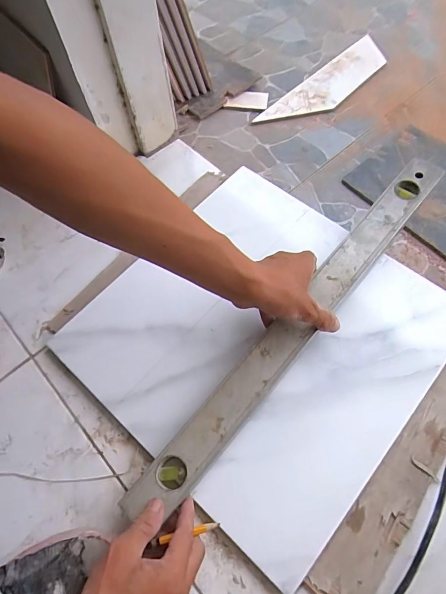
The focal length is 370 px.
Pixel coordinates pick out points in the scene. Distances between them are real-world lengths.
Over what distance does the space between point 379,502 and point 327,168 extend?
0.56 metres

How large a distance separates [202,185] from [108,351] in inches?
11.74

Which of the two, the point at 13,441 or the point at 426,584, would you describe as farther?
the point at 13,441

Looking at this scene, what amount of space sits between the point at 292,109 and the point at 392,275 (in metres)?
0.46

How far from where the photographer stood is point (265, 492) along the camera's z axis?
40.1 cm

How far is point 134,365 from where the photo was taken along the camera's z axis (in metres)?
0.47

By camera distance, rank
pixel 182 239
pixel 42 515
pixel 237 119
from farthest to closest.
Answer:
pixel 237 119, pixel 42 515, pixel 182 239

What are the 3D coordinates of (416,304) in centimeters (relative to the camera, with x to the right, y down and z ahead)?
(24.9, 0.9, 47.6)

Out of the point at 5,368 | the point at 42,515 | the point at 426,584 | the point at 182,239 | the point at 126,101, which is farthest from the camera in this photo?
the point at 126,101

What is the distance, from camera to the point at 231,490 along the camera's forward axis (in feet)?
1.32

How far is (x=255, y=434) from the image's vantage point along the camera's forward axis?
0.42m

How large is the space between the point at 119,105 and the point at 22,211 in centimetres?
23.1

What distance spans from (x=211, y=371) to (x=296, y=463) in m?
0.14

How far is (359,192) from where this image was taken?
68.1 cm

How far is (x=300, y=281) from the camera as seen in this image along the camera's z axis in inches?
15.34

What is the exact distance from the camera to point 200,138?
756 mm

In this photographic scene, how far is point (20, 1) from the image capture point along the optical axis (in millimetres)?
491

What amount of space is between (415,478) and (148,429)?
30.1 cm

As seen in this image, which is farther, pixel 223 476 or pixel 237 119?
pixel 237 119

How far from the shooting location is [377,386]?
0.44 m

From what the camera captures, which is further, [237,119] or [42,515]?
[237,119]

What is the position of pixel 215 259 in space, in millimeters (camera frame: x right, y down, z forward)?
(-6, -33, 322)

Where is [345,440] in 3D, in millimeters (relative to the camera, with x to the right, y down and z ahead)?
(137, 161, 413)
